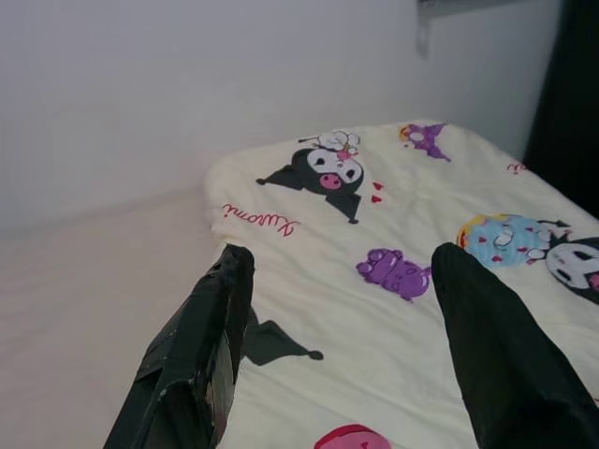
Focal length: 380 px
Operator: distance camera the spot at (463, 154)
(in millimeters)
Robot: 819
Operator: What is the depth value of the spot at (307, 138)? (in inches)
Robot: 33.7
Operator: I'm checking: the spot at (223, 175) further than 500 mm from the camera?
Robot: yes
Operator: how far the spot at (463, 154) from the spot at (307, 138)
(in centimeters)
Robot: 34.1
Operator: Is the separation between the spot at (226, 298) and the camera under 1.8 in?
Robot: no
